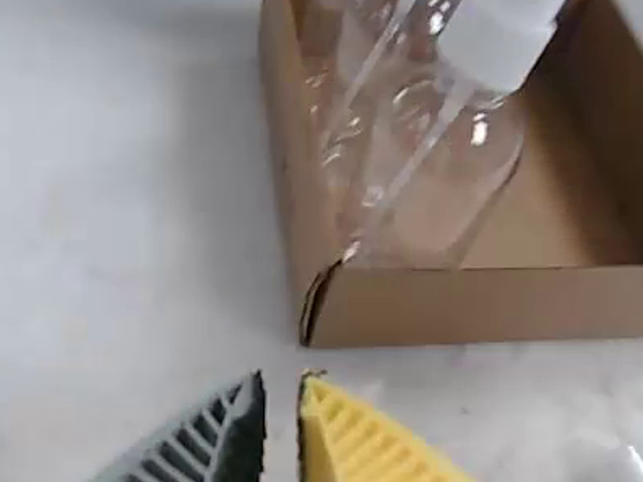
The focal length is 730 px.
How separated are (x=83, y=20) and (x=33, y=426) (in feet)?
0.629

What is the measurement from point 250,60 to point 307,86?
0.289 feet

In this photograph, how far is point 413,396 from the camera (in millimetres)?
246

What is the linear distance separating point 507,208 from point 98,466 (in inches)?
7.37

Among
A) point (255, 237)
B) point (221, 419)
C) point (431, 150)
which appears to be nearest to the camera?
point (221, 419)

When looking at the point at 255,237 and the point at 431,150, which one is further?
the point at 255,237

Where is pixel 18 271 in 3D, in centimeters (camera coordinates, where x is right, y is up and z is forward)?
(-10.2, -1.0, 24.9)

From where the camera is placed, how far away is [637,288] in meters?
0.248

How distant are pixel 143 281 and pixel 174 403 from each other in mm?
47

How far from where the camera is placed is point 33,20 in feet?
1.066

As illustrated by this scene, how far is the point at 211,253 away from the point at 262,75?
0.099 meters

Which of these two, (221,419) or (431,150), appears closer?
(221,419)

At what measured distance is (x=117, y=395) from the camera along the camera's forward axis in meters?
0.229

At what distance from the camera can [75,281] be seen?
9.86 inches

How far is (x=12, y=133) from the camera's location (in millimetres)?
285

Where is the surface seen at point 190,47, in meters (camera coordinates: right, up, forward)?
(-0.059, 0.088, 0.332)

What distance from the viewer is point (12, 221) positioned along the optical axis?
26.1 cm

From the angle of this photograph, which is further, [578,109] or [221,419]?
[578,109]

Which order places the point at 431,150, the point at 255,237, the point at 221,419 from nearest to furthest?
the point at 221,419 → the point at 431,150 → the point at 255,237

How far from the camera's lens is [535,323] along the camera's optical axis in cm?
25.8

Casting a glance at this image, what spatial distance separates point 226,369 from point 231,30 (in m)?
0.176

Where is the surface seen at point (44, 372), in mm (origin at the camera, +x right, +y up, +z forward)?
(-86, -41, 229)

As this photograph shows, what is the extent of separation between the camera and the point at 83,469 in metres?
0.214
